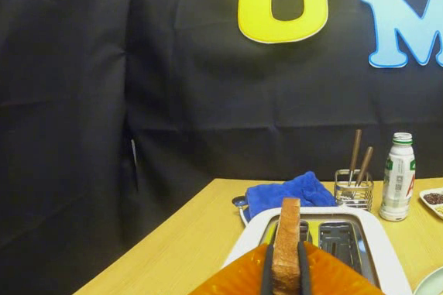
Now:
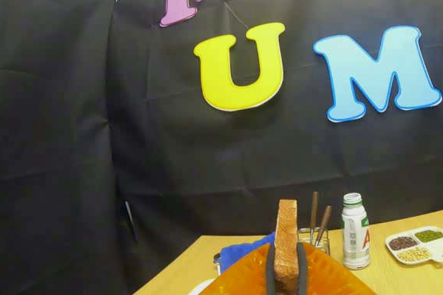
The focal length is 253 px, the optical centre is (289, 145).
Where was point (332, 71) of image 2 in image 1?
[377, 19]
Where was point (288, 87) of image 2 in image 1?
[330, 28]
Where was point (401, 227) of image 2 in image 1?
[430, 185]
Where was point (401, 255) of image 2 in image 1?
[439, 209]
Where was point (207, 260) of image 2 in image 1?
[225, 203]
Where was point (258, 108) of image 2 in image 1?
[298, 43]
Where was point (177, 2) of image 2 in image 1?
out of view
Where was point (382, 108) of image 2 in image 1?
[423, 61]
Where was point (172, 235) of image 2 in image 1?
[182, 178]
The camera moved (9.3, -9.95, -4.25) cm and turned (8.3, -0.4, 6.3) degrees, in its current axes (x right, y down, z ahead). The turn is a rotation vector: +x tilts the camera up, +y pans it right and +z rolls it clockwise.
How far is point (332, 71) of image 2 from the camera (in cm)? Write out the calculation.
In image 1: (377, 19)
Lens distortion: too large to triangulate
Estimated depth: about 71.8 cm
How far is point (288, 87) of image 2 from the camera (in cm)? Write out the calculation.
In image 1: (330, 28)
Lens distortion: too large to triangulate
Estimated depth: about 74.1 cm
